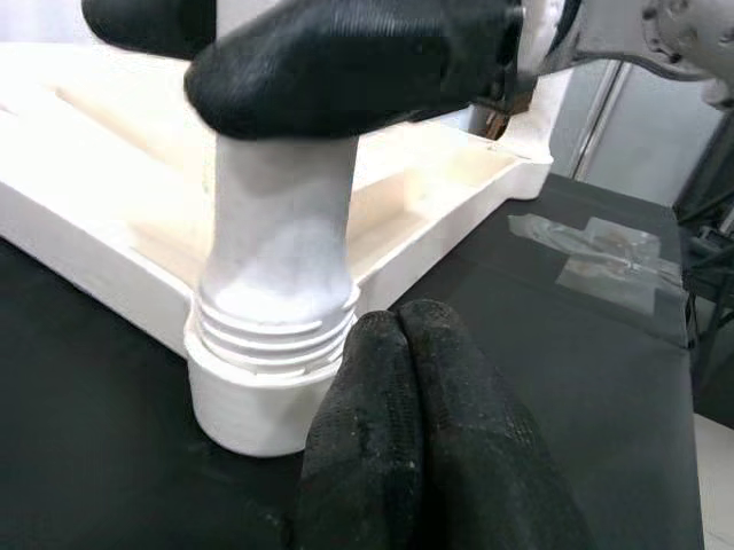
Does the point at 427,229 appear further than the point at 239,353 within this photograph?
Yes

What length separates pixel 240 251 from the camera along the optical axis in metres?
0.107

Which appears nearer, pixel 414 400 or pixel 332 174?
pixel 414 400

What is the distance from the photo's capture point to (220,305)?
0.378 feet

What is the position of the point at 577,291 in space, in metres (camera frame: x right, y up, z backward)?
(0.135, -0.012, -0.306)

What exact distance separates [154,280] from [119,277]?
2.1 centimetres

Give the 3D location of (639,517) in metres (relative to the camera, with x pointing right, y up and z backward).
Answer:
(0.091, -0.083, -0.157)

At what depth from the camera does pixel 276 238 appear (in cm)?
10.4

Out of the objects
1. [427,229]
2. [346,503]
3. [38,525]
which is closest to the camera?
[346,503]

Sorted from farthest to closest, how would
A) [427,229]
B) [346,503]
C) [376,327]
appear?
[427,229]
[376,327]
[346,503]

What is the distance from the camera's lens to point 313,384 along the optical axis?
12.9 centimetres

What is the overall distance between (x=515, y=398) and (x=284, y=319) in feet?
0.209

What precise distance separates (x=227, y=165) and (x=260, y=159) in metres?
0.011

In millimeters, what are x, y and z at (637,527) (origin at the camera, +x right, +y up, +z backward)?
(88, -84, -153)

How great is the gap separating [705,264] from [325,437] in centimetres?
114.0

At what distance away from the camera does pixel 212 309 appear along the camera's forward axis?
11.7 cm

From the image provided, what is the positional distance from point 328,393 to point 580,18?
0.579 feet

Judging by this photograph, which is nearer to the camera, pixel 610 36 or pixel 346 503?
pixel 346 503

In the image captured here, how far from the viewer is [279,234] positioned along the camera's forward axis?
0.104m

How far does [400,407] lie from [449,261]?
247 mm

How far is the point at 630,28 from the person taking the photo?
6.74 inches

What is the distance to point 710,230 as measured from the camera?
1.066m

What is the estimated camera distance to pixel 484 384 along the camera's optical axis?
0.217 ft
